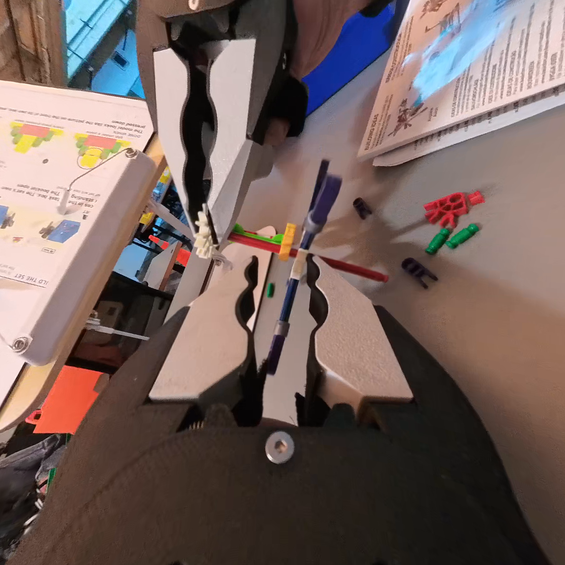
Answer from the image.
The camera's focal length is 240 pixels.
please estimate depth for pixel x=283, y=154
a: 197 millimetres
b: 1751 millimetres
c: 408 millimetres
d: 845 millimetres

c: 408 millimetres

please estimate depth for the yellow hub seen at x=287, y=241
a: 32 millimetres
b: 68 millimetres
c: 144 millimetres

c: 144 millimetres

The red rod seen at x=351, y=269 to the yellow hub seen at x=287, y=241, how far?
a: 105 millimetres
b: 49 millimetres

b: 49 millimetres

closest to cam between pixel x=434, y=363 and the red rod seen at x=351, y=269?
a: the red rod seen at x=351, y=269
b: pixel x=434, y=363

b: pixel x=434, y=363

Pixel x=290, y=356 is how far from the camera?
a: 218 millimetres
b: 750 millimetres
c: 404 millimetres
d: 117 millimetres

a: 218 millimetres

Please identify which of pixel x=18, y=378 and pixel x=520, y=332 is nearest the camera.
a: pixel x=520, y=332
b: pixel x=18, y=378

a: pixel x=520, y=332

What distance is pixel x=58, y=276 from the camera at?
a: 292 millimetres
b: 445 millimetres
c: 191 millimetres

c: 191 millimetres

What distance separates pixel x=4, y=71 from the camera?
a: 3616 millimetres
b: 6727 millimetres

a: 3616 millimetres

